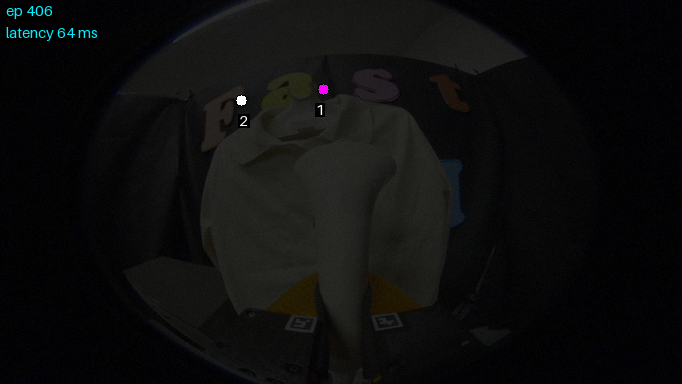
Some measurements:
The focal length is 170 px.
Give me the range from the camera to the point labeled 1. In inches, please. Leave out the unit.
21.2
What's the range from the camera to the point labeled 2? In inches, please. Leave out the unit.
20.5
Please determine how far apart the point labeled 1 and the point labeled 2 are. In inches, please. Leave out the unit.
13.9
